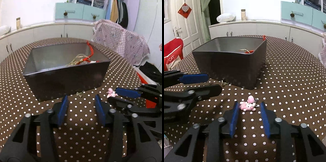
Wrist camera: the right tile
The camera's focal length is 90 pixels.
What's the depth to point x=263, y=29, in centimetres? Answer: Approximately 81.6 cm
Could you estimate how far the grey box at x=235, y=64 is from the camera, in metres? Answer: Approximately 0.126 m
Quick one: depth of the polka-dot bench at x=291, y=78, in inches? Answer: Approximately 6.4 in
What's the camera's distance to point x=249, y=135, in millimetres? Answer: Approximately 94 mm
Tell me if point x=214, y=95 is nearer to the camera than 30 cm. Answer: Yes
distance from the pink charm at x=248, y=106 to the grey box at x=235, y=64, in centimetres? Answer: Approximately 6.5 cm
